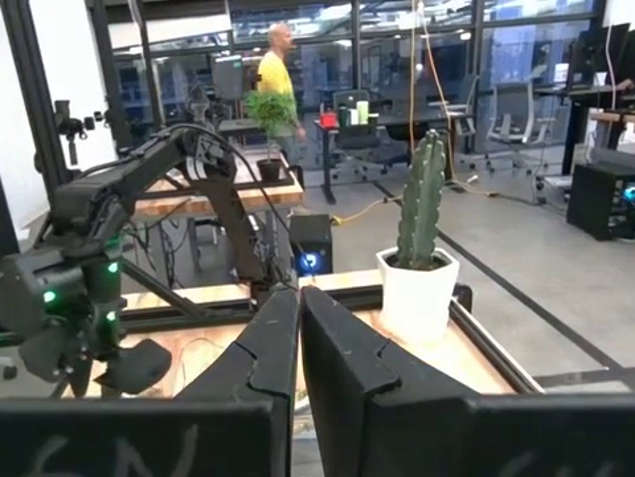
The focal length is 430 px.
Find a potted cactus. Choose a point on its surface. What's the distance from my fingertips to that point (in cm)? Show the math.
Where the fingertips would meet: pixel (306, 308), depth ≈ 10.9 cm
Potted cactus: pixel (418, 266), depth ≈ 77.0 cm
Ahead = object depth - fingertip depth = 77.0 - 10.9 = 66.1 cm
Right of the fingertips ≈ 26.4 cm
Down from the fingertips ≈ 4.0 cm
Straight-line distance = √(ahead² + right² + down²) = √(66.1² + 26.4² + 4.0²) = 71.3 cm
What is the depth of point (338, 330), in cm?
8.0
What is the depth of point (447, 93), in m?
4.858
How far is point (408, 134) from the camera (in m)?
4.722
